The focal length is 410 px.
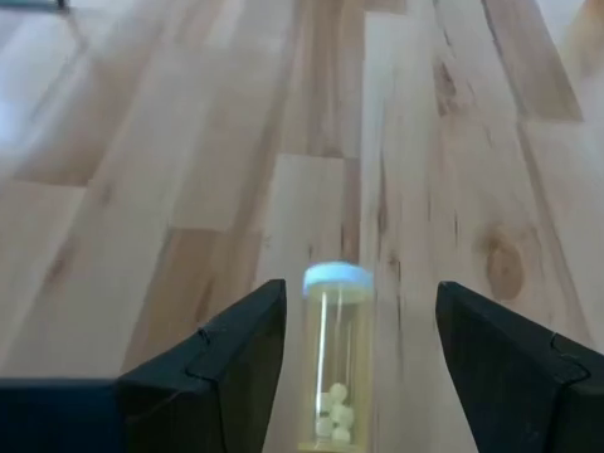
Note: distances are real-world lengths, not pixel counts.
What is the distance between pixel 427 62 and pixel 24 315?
9.90 inches

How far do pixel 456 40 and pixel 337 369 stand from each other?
232 millimetres

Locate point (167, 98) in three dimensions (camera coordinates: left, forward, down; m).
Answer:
(0.076, 0.238, -0.073)

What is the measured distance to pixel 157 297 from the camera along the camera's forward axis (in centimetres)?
17.1

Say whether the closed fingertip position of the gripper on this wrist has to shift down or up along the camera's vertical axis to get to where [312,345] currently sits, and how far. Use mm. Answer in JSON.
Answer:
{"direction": "down", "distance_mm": 26}

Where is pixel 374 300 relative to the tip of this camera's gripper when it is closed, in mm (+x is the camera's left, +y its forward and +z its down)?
(-12, 60, 11)

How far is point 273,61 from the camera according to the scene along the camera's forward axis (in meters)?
0.26

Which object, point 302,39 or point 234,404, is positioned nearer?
point 234,404

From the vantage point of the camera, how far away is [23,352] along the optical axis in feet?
0.53

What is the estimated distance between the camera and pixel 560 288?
0.551ft

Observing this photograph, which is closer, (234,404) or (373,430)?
(234,404)

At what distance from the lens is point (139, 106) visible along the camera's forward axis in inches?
9.24

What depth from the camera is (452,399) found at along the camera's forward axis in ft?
0.48

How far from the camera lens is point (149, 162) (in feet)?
0.69

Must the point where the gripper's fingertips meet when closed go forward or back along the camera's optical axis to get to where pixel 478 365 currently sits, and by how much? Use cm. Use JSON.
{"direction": "back", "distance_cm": 2.7}

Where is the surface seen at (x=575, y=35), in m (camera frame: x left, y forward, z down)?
(-0.192, 0.271, -0.134)

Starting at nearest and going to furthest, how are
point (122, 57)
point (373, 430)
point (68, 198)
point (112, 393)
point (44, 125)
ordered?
point (112, 393) → point (373, 430) → point (68, 198) → point (44, 125) → point (122, 57)

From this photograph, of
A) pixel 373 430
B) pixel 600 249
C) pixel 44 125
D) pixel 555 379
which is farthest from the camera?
pixel 44 125

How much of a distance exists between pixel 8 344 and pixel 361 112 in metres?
0.19

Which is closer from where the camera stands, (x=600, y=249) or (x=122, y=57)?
(x=600, y=249)

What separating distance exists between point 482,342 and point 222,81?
8.52 inches

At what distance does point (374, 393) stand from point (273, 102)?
0.16 meters

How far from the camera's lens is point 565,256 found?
0.580ft

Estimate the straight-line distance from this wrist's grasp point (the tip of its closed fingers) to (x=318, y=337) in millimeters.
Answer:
57

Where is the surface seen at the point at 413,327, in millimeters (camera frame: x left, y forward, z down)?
(-45, 161, 41)

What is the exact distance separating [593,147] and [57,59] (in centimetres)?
31.8

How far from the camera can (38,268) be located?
0.589ft
